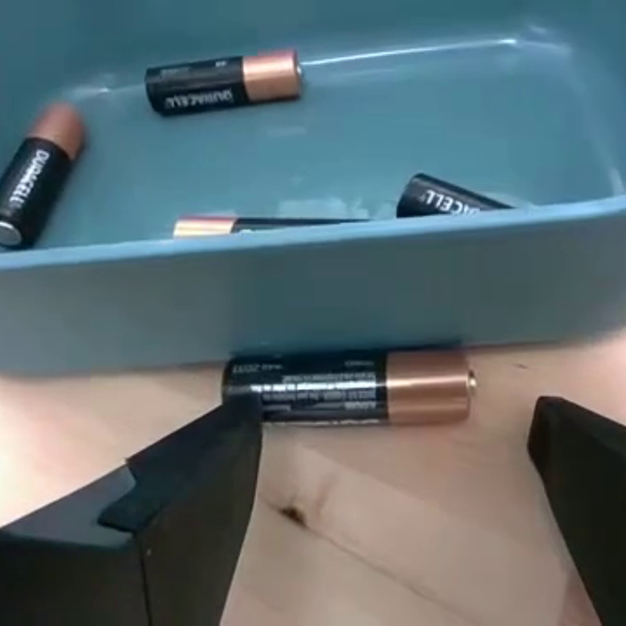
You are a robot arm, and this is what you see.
[request] Along the approach axis only, how far from the fingertips to the black-and-copper battery located at 233,80?
(a) 133 mm (b) 87 mm
[reply] b
[request] Which vertical adjustment, up or down in the camera picture, aims the jaws straight at the black-and-copper battery located at 233,80?
(a) up (b) down
[reply] a
[request] For the tool to point directly at the Duracell battery located at 14,216, does it move up or down in the camera picture?
(a) down (b) up
[reply] b
[request] would 20 mm of forward travel leave the gripper short of the Duracell battery located at 14,216
(a) No (b) Yes
[reply] b
